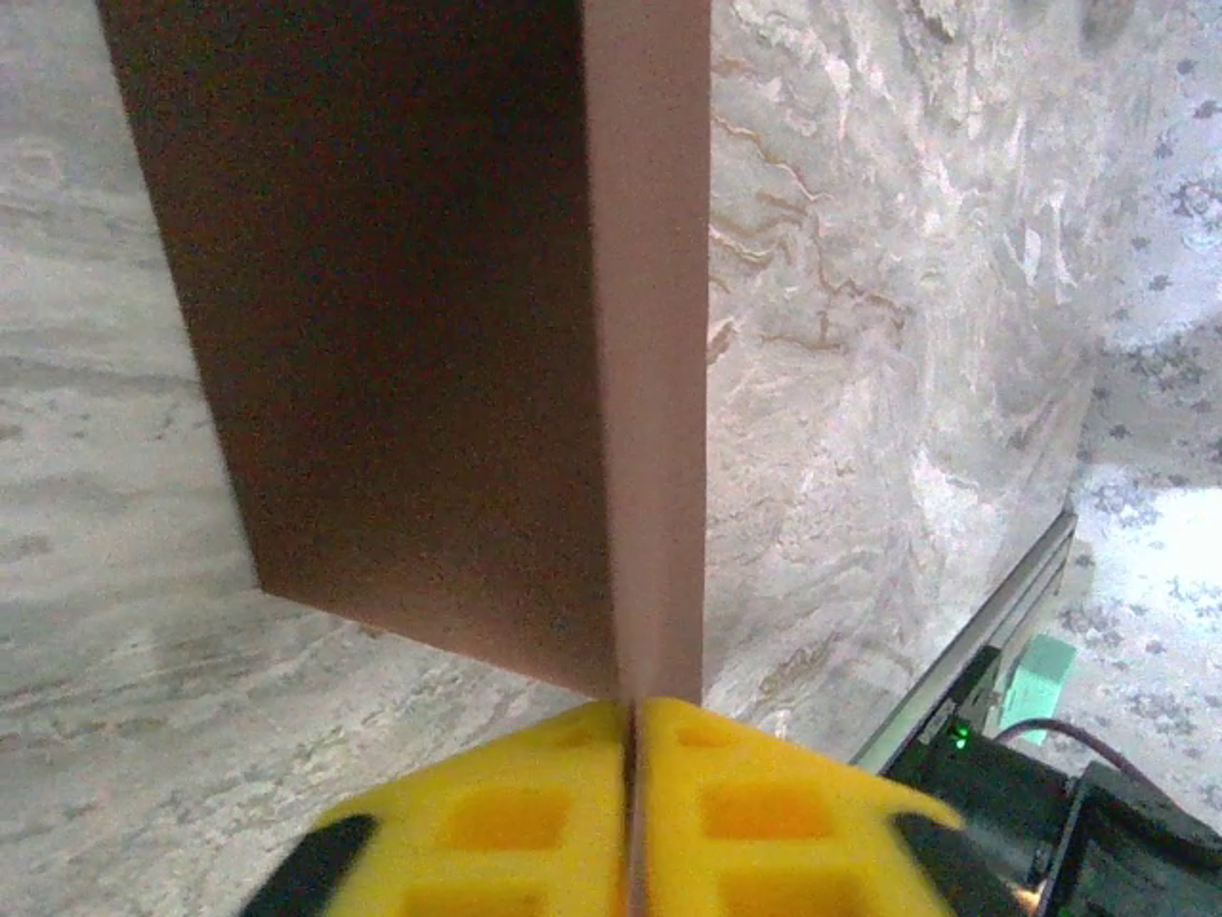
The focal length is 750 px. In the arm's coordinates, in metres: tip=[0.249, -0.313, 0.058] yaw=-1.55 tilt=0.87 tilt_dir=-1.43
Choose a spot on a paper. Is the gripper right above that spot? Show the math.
Paper: pixel (422, 325)
Going straight down, the gripper lands at: (422, 617)
Offset right in the picture ≈ -0.017 m
Offset up in the picture ≈ 0.052 m
Picture right, in the arm's axes = (cos(yaw), sin(yaw)) = (cos(-1.55), sin(-1.55)) = (0.021, -1.000)
Picture up, in the arm's axes = (-sin(yaw), cos(yaw)) = (1.000, 0.021)
Move = offset right × picture right + offset up × picture up = -0.017 × (0.021, -1.000) + 0.052 × (1.000, 0.021) = (0.052, 0.018) m
Target = tip + move = (0.249, -0.313) + (0.052, 0.018) = (0.301, -0.295) m
Length of the move = √(0.052² + 0.018²) = 0.055 m
Lined up (within 0.02 m)? 0.055 ≥ 0.02, so no
